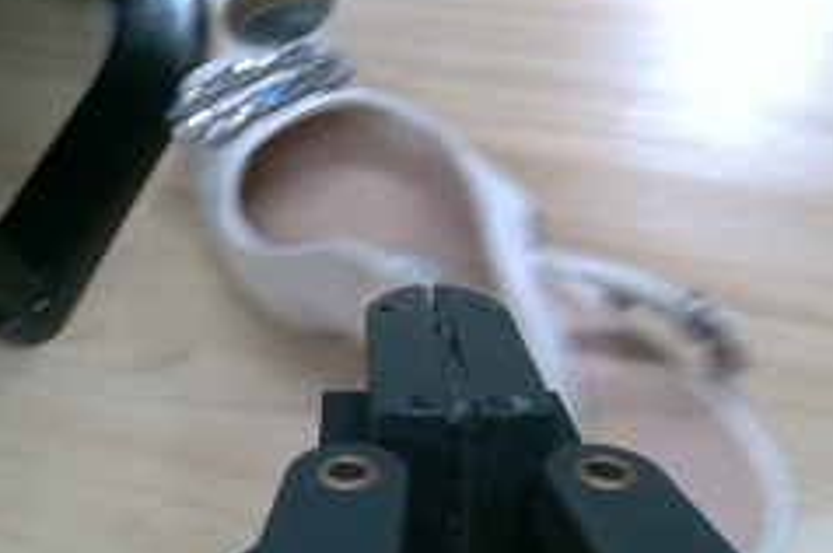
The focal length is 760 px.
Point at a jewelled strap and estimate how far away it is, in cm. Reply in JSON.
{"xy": [218, 106], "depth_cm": 23.9}
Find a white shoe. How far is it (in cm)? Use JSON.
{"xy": [358, 204], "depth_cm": 23.3}
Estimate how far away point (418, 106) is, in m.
0.28
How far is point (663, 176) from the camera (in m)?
0.25
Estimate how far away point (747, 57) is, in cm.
27.0
